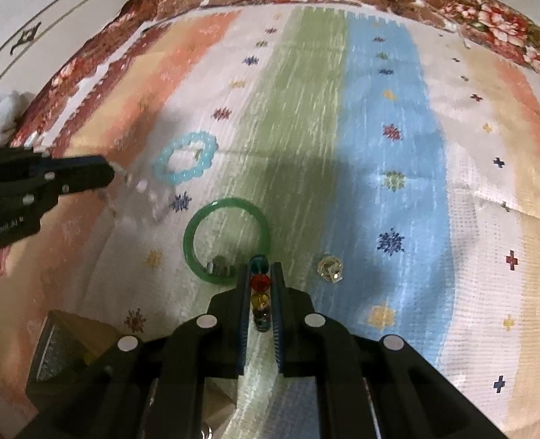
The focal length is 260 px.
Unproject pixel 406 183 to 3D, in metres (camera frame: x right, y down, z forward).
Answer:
(0.126, -0.032, 0.209)

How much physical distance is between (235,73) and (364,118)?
0.610 feet

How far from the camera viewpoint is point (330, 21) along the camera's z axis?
35.2 centimetres

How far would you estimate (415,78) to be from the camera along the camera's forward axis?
26.8 centimetres

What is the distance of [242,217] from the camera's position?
0.218m

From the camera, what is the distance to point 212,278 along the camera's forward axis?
0.198 meters

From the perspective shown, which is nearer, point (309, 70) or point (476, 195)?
point (476, 195)

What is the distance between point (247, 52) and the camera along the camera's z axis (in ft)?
1.084

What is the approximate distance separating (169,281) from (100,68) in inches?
21.49

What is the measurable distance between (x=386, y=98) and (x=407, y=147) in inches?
3.07

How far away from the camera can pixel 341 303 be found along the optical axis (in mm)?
177

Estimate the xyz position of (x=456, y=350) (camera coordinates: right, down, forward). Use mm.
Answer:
(147, 103, 139)

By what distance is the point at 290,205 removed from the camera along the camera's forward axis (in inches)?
8.56

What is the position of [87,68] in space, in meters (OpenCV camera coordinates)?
(-0.454, -0.375, 0.428)

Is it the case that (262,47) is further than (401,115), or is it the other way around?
(262,47)

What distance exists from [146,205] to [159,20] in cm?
59.3

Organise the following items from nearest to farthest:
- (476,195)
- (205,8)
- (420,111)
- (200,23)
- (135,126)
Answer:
1. (476,195)
2. (420,111)
3. (135,126)
4. (200,23)
5. (205,8)

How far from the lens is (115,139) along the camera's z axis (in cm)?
28.9

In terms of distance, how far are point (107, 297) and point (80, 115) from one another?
361 mm

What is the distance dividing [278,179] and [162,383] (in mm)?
197

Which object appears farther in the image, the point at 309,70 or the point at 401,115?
the point at 309,70

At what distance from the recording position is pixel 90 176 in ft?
0.437

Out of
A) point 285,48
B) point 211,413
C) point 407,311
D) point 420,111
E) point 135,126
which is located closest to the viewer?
point 211,413
